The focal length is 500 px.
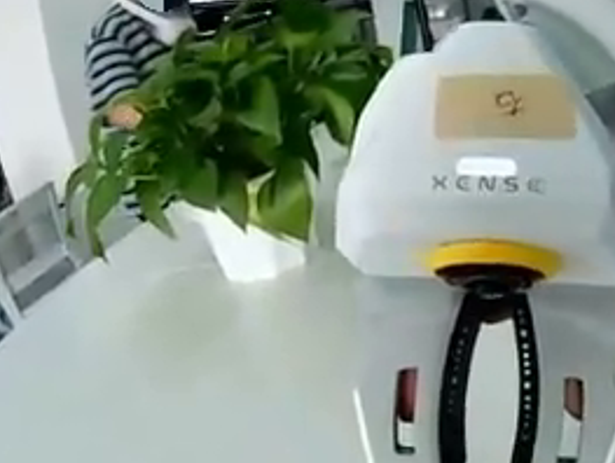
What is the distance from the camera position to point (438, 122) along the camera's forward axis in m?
0.085

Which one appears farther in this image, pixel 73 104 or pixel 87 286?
pixel 73 104

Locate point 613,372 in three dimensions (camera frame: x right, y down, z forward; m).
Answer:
(0.086, 0.039, 0.116)

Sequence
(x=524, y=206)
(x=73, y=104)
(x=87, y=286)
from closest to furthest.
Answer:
(x=524, y=206) < (x=87, y=286) < (x=73, y=104)

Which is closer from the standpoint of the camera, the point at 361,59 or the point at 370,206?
the point at 370,206

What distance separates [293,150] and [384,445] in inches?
15.66

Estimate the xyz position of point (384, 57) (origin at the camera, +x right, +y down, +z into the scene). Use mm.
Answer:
(75, -200, 538)

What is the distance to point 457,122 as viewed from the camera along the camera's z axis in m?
0.083

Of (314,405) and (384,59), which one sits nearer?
(314,405)

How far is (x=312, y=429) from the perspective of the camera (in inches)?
13.32

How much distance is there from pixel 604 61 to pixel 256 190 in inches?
17.51

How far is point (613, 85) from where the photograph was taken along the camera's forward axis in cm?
8.0

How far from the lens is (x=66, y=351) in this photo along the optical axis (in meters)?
0.626

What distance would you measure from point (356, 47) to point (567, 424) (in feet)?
1.577

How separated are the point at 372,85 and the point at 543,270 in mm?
444

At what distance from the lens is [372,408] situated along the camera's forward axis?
14.4cm

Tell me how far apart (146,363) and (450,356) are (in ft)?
1.478

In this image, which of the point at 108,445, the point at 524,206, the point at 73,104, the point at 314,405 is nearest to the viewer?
the point at 524,206

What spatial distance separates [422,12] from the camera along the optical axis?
66.62 inches

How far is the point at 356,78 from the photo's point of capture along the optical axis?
1.624 ft

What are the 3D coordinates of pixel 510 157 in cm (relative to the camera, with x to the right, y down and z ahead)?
(3.3, -1.3, 7.7)

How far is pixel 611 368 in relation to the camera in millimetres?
116

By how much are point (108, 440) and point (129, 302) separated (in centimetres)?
31.6
